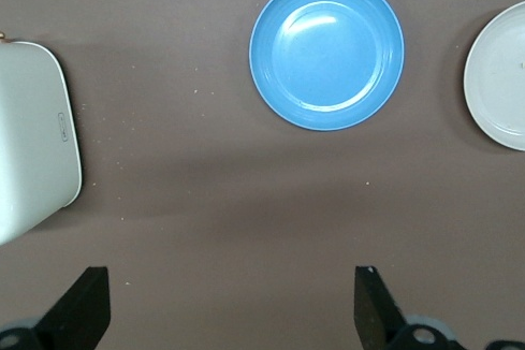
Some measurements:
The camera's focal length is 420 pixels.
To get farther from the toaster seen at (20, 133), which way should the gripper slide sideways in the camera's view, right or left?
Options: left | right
right
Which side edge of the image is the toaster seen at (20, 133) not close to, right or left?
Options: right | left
right
